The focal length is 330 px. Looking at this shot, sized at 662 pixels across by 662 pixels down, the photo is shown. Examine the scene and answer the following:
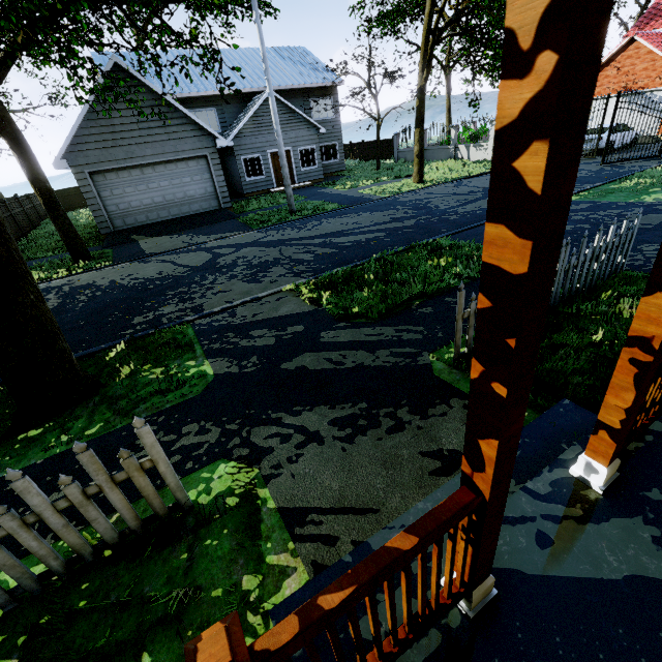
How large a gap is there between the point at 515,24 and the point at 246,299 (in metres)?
6.97

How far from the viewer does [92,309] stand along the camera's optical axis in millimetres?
8047

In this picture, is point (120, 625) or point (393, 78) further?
point (393, 78)

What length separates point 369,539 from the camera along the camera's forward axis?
2.26 meters

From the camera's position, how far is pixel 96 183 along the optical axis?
14.2m

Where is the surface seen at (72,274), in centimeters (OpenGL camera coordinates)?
(-877, 191, -1124)

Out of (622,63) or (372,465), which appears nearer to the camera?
(372,465)

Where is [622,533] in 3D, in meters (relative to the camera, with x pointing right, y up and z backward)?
(1.69, -1.17, -1.92)

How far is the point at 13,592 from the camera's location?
2.42 m

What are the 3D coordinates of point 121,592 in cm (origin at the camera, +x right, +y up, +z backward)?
(-153, -191, -242)

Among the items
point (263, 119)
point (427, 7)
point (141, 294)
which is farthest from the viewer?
point (263, 119)

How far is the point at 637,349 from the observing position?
5.57 ft

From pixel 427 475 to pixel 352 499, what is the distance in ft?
2.24

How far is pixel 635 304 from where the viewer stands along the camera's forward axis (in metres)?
4.46

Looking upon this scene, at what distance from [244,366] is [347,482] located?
250cm

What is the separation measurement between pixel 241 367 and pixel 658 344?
4337 mm

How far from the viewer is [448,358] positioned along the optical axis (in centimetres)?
421

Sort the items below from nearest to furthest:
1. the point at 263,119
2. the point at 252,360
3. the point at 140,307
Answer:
the point at 252,360, the point at 140,307, the point at 263,119

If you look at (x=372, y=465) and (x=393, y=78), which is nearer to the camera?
(x=372, y=465)

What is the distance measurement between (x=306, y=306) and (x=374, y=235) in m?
5.20

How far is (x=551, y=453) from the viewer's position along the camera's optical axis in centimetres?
264

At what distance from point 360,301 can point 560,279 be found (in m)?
2.97

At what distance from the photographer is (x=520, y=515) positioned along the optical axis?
6.81 ft
